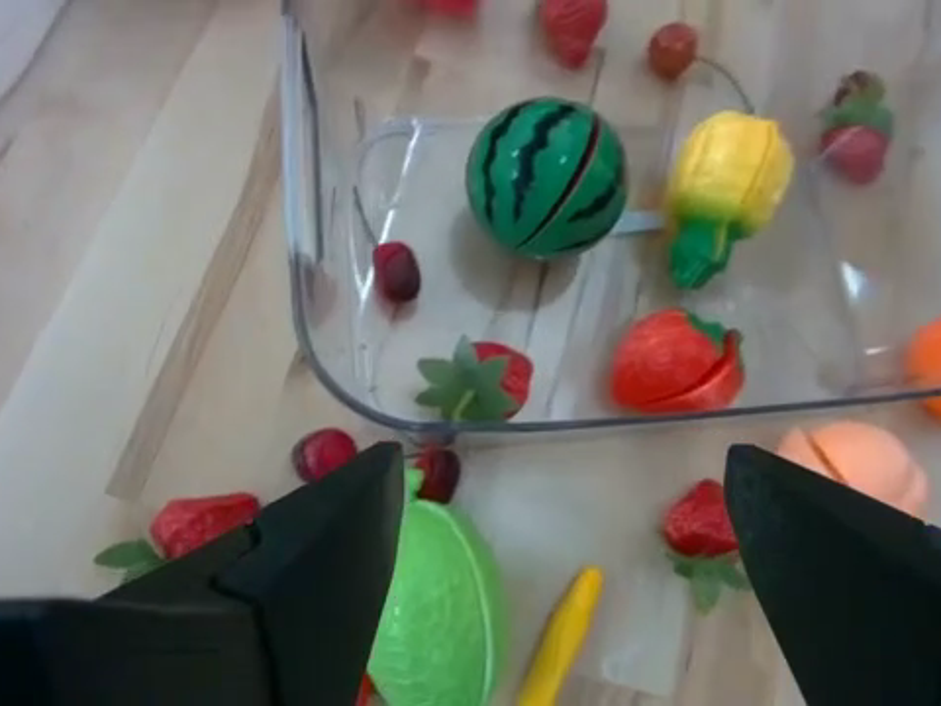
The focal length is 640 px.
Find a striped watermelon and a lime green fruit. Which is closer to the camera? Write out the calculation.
Striped watermelon: pixel (545, 169), depth ≈ 22.4 cm
Lime green fruit: pixel (436, 659), depth ≈ 19.1 cm
Comparison: 19.1 < 22.4
Answer: lime green fruit
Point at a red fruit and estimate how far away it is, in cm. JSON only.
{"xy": [193, 520], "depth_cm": 20.2}
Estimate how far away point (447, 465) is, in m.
0.234
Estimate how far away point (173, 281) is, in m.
0.247
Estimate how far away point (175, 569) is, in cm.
6.3
